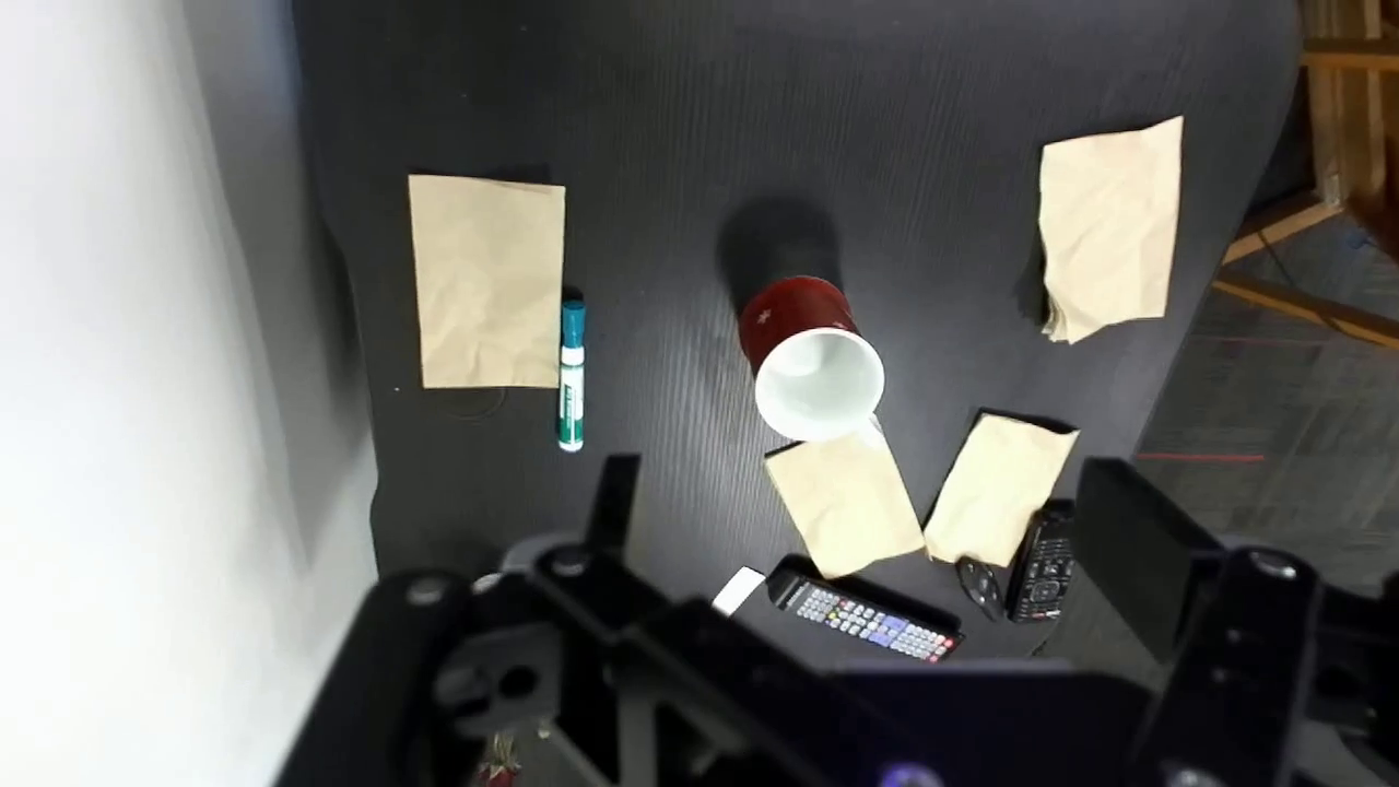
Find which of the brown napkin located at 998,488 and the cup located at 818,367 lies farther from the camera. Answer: The brown napkin
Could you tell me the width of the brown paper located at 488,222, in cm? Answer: 10.6 cm
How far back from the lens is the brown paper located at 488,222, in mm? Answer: 582 mm
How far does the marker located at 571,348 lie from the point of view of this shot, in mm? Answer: 621 mm
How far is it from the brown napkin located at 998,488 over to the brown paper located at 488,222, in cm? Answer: 51.6 cm
